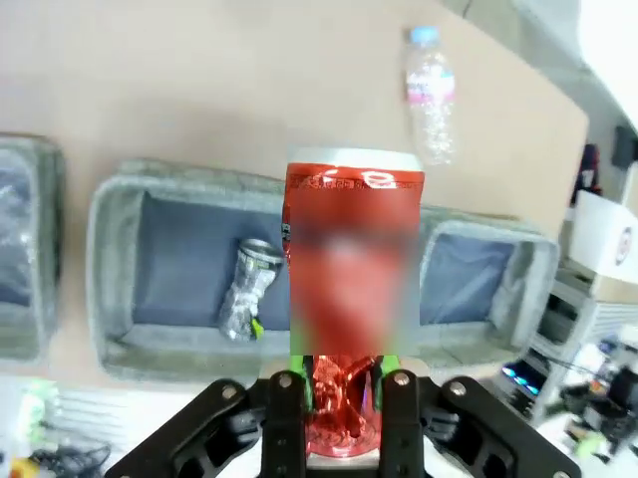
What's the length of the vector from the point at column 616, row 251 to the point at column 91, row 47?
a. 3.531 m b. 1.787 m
b.
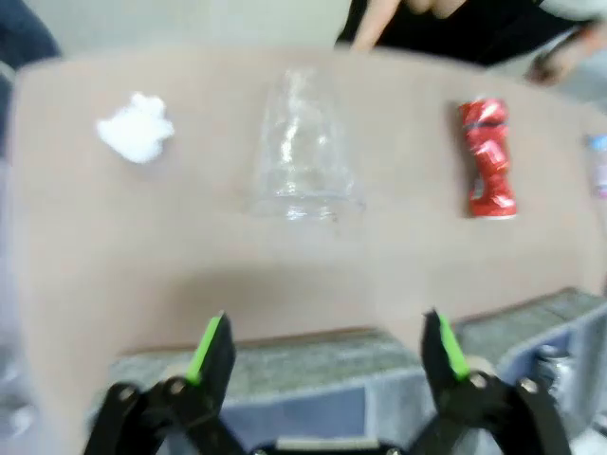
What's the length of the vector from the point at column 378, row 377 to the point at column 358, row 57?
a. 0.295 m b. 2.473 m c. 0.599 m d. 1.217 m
a.
